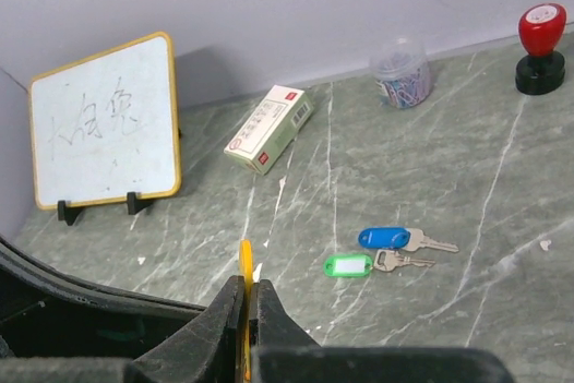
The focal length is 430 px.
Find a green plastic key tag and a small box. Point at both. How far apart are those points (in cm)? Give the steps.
Green plastic key tag: at (343, 265), depth ≈ 41.0 cm
Small box: at (285, 108), depth ≈ 52.1 cm
Difference across the image ≈ 19.0 cm
Depth difference = 52.1 - 41.0 = 11.1 cm
Straight-line distance = sqrt(difference across the image^2 + depth difference^2) = sqrt(19.0^2 + 11.1^2) = 22.0 cm
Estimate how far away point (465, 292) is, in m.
0.35
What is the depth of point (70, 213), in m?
0.65
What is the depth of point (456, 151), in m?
0.42
